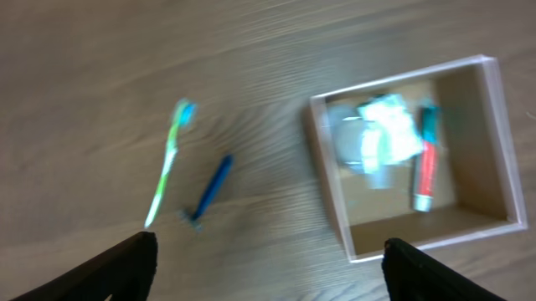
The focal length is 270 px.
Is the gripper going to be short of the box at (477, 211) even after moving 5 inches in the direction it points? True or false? true
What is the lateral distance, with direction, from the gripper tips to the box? 10.4 inches right
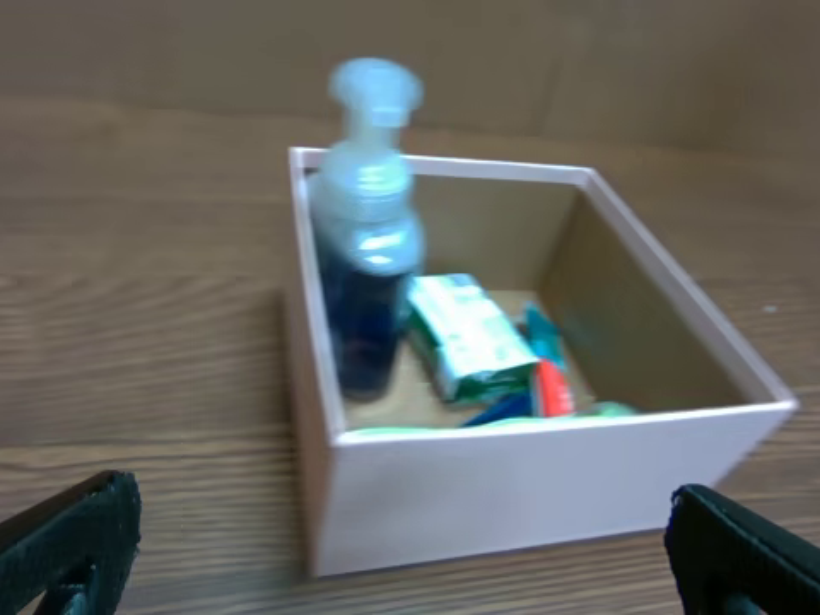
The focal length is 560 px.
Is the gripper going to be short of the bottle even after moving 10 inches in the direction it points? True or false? false
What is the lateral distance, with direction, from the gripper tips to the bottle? 0.6 inches left
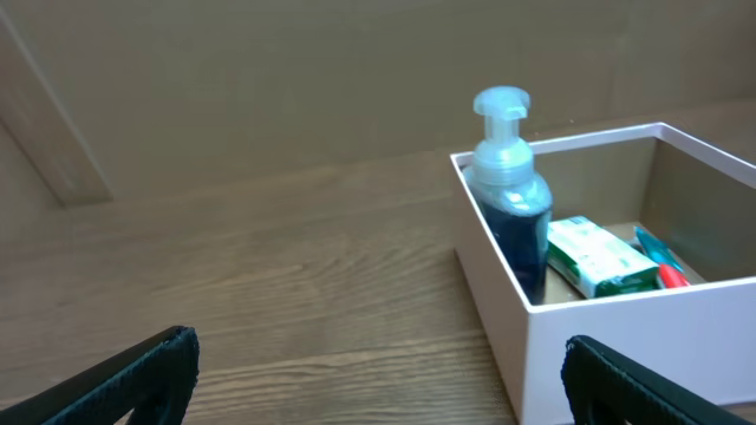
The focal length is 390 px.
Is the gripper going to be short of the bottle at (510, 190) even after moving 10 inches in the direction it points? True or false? false
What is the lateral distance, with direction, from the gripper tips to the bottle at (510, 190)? 3.6 inches right
